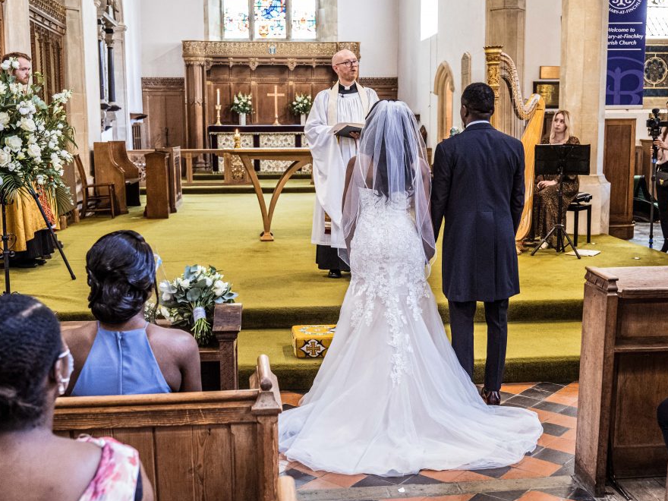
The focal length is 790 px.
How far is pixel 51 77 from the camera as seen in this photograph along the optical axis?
1065cm

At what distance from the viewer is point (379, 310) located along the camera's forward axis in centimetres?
392

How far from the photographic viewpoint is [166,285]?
319cm

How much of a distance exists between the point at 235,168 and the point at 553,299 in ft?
31.0

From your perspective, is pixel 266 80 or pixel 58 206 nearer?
pixel 58 206

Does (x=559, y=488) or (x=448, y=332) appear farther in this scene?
(x=448, y=332)

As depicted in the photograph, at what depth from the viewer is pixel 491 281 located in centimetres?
400

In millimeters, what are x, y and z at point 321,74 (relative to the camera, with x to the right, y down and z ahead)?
(-285, -4011, 17995)

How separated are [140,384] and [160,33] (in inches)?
657

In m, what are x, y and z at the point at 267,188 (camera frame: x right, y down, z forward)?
(-1.16, -1.08, 13.83)

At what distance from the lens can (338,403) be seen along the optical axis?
3820 millimetres

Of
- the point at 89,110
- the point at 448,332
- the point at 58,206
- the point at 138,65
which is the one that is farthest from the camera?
the point at 138,65

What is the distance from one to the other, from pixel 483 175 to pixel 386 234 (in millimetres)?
560

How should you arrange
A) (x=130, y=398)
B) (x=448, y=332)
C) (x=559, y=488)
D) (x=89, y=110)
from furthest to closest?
(x=89, y=110), (x=448, y=332), (x=559, y=488), (x=130, y=398)

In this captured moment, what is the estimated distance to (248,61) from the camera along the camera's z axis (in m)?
17.8

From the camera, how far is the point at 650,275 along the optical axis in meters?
3.40

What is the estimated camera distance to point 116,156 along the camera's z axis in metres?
11.6

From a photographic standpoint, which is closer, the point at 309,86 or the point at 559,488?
the point at 559,488

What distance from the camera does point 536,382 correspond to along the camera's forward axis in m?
4.86

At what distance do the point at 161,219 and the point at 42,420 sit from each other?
358 inches

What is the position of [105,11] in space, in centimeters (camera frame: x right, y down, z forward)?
(-387, -405, 1345)

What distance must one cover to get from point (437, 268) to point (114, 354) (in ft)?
17.3

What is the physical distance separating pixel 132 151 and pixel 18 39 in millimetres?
4598
